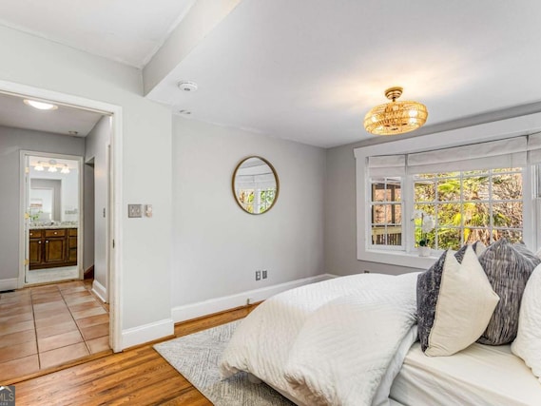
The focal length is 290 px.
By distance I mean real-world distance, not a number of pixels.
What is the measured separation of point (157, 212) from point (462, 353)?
237 cm

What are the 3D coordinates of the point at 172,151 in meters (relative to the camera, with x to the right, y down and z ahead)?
(-1.01, -0.53, 2.96)

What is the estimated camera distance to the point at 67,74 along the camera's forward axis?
2.16m

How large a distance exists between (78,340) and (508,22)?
12.7 ft

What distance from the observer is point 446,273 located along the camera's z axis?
4.44ft

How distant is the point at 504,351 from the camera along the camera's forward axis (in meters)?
1.33

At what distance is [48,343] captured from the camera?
98.3 inches

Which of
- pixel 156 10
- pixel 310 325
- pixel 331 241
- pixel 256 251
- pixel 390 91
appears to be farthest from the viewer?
pixel 331 241

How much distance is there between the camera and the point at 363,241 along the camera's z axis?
4101mm

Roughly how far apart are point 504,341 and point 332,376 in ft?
2.61

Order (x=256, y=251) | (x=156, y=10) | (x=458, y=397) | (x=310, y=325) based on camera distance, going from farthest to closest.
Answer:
(x=256, y=251), (x=156, y=10), (x=310, y=325), (x=458, y=397)

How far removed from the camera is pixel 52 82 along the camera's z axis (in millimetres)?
2101

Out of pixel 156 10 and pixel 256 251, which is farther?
pixel 256 251

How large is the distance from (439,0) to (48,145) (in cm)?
528

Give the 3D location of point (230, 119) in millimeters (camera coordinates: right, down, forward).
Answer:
(-449, -930, 3218)

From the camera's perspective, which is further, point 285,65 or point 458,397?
point 285,65

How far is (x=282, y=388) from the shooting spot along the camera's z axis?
62.1 inches

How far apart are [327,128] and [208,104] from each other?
1.55m

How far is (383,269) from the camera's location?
389cm

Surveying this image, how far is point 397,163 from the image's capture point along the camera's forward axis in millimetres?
3875

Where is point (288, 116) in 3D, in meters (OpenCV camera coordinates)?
(0.19, -0.94, 3.16)

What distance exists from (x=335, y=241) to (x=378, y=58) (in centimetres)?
297

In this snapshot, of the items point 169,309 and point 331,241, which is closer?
point 169,309
